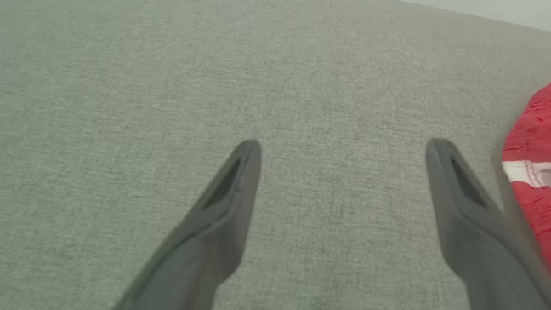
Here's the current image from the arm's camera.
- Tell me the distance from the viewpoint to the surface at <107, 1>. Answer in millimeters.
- 345 mm
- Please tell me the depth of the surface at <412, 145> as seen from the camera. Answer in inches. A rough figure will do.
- 9 in
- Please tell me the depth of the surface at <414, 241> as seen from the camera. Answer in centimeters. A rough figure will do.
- 19 cm
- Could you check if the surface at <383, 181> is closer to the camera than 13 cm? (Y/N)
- N
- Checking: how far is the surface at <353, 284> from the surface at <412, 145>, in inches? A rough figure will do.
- 4 in
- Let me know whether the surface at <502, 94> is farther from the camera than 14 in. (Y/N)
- N
